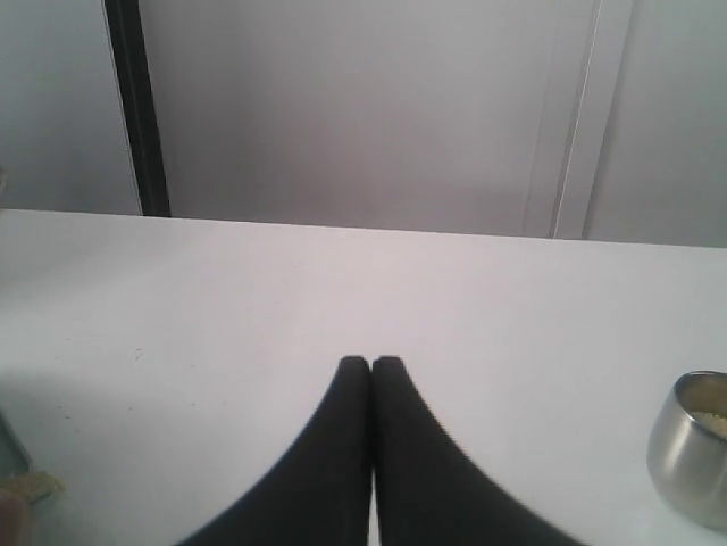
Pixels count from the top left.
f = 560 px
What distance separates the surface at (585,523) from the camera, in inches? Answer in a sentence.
Along the camera's viewing axis, the surface at (585,523) is 13.6 inches out.
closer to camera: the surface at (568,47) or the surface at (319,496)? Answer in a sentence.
Of the surface at (568,47) and the surface at (319,496), the lower depth value goes to the surface at (319,496).
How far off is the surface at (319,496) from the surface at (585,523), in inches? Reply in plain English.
Straight-line distance, the surface at (585,523) to the surface at (319,496): 13.5 inches.
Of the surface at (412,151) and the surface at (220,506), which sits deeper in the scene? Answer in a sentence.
Of the surface at (412,151) and the surface at (220,506), the one farther from the camera is the surface at (412,151).
